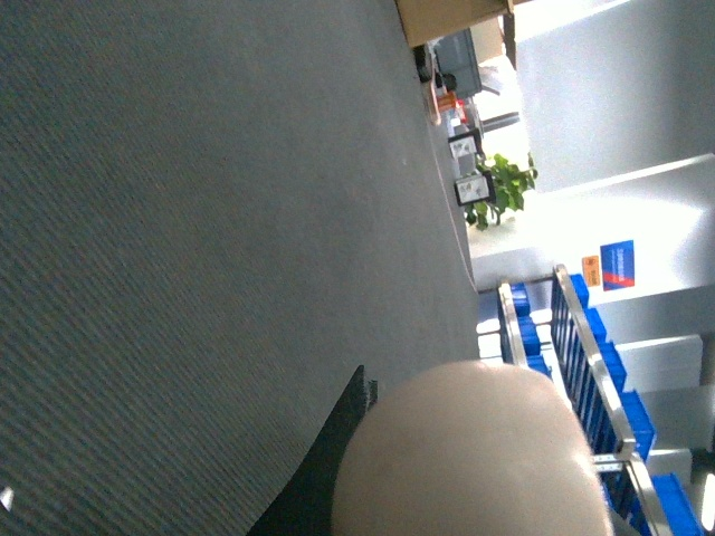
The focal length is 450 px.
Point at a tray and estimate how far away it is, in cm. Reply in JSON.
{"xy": [469, 458], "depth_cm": 6.8}
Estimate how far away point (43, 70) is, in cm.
12.7
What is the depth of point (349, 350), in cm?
31.3
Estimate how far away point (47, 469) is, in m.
0.11
